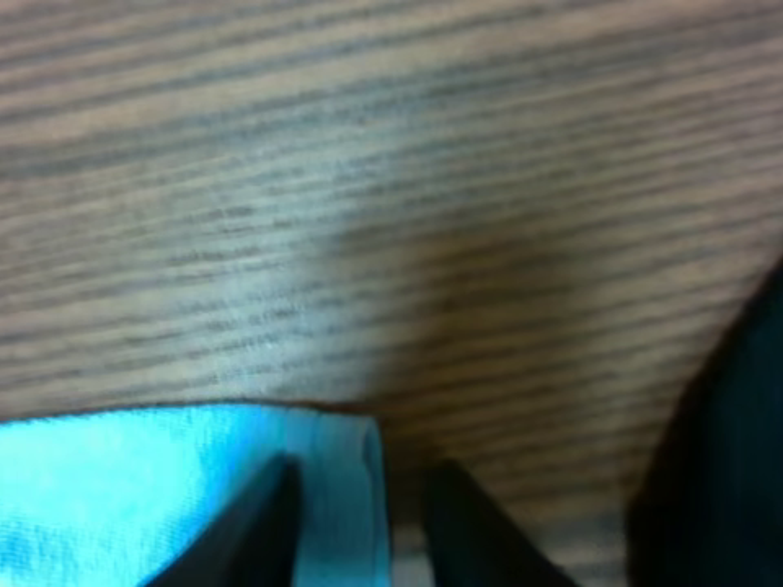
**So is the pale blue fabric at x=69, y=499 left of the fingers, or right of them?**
Left

